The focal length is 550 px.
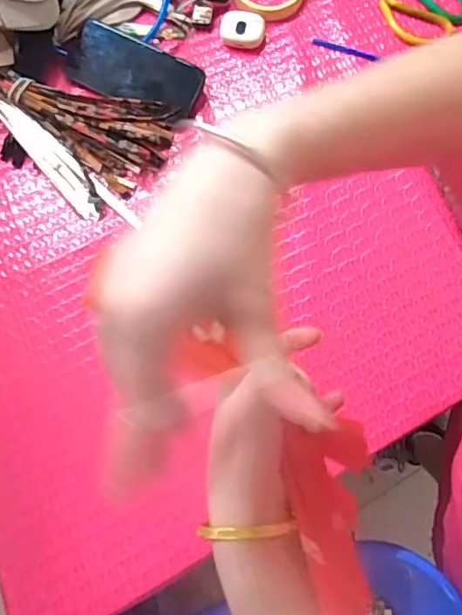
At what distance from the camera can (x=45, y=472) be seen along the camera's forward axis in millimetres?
579

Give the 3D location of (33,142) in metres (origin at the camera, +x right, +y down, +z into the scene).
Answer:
(-0.218, -0.189, 0.612)

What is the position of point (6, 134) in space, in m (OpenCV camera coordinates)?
(-0.255, -0.204, 0.628)

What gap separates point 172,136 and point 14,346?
278 millimetres

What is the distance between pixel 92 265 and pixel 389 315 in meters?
0.32

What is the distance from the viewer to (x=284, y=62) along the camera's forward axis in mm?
625

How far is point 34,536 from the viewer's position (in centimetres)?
56.8

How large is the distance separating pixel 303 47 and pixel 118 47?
22.0cm

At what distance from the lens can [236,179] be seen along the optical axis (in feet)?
0.64

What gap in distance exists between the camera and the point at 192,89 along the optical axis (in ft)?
1.98

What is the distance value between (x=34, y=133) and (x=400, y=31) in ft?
1.48

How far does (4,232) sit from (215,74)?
0.30 m

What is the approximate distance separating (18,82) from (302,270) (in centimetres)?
36.6

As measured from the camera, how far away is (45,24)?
23.33 inches

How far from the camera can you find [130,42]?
1.995 feet

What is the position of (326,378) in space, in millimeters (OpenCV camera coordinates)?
(99, 67, 563)

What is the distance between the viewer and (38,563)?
563 mm

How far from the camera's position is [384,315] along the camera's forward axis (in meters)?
0.56
